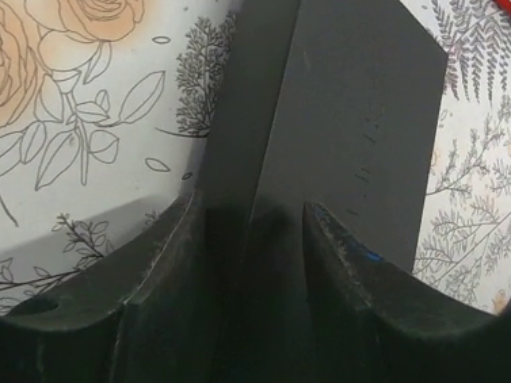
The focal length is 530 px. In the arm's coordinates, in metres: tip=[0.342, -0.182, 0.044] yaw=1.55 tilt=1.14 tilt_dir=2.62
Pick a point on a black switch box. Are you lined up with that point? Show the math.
Black switch box: at (331, 95)
Spot straight below the gripper: (254, 212)
Error right in the image ≈ 0.027 m
Error up in the image ≈ 0.036 m
Image right, in the arm's axes = (cos(yaw), sin(yaw)) = (cos(1.55), sin(1.55)) = (0.021, 1.000)
Image up, in the arm's axes = (-sin(yaw), cos(yaw)) = (-1.000, 0.021)
Move = error right × image right + error up × image up = 0.027 × (0.021, 1.000) + 0.036 × (-1.000, 0.021) = (-0.035, 0.028) m
Target = tip + move = (0.342, -0.182) + (-0.035, 0.028) = (0.307, -0.154) m
Length of the move = √((-0.035)² + 0.028²) = 0.045 m
Lined up (within 0.02 m)? 0.045 ≥ 0.02, so no
